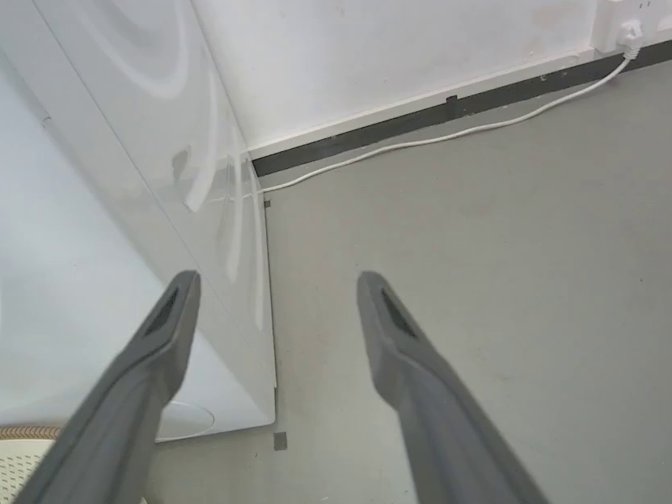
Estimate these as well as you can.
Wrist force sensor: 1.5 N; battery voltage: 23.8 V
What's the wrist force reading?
The wrist force sensor reads 1.5 N.

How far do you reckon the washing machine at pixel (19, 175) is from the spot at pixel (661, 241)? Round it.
Around 70 cm, point to point.

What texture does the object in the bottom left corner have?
It is off-white and dotted with small holes, with a tan, braided-looking rim.

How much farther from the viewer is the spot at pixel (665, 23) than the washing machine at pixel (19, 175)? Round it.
60 cm behind.

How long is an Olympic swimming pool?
An Olympic swimming pool is 50 metres long.

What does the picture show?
A robot gripper's two grey fingers reach over a grey floor beside a large white appliance, with a white cable running to a wall socket.

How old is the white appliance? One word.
Unknown

